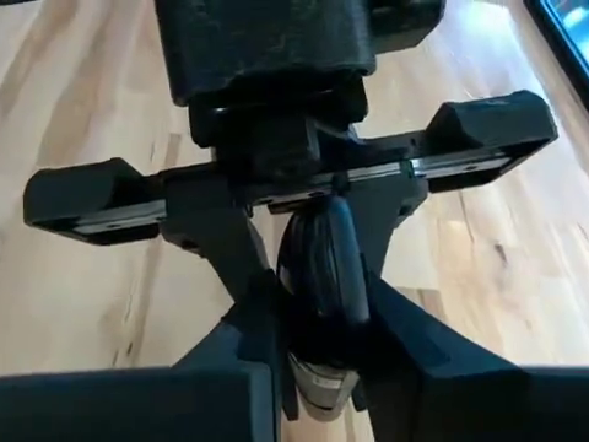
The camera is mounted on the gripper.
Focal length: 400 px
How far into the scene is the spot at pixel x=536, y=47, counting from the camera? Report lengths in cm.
Estimated at 54.2 cm.
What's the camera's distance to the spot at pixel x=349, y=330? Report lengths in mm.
Estimated at 79 mm.
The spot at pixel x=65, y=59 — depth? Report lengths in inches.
It's about 12.9 in away.
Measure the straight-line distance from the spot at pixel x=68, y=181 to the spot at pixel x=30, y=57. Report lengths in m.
It's about 0.270 m.
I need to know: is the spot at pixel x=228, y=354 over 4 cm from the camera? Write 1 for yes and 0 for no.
1
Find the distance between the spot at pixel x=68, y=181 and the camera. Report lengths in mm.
Its depth is about 125 mm.
